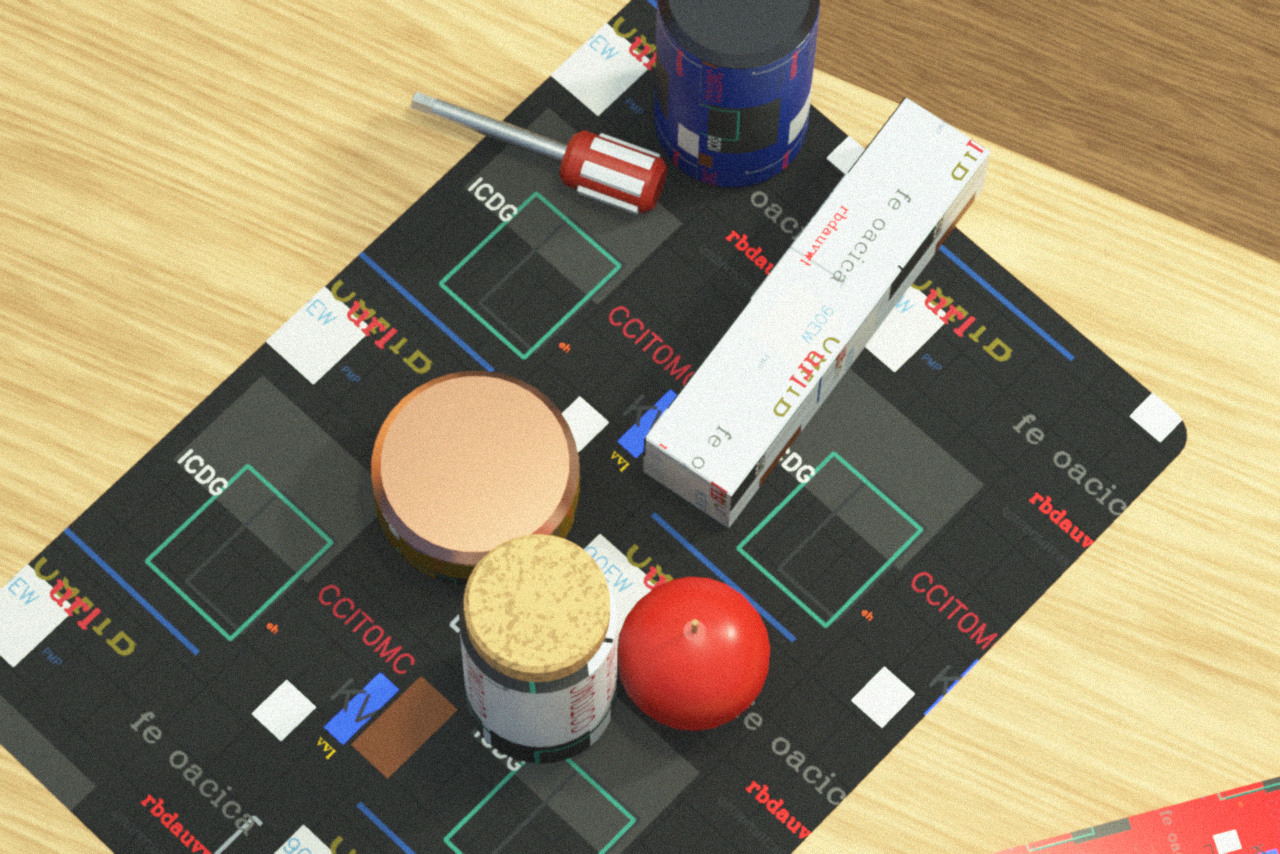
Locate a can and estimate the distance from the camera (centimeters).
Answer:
(472, 471), 173.4 centimeters

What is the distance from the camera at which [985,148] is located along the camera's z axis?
1.785 m

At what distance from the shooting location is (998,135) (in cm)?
270.5

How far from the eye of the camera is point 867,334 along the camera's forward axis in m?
1.782

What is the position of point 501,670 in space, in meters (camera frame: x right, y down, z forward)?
(-0.053, 0.093, 1.627)

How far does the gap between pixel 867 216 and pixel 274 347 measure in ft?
0.837

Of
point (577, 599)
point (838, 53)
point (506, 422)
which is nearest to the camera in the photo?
point (577, 599)

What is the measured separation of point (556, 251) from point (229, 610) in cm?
20.9

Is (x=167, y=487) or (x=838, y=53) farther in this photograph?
(x=838, y=53)

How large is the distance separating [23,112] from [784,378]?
35.5 cm

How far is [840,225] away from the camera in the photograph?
5.811 feet

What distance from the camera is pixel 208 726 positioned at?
5.675 feet

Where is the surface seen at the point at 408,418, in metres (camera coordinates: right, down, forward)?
(-0.095, -0.003, 1.743)

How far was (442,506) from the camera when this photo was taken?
5.671 ft

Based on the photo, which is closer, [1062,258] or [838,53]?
[1062,258]

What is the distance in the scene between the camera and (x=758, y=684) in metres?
1.701

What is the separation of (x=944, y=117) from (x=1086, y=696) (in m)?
1.019

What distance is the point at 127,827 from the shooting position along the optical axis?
1714 millimetres
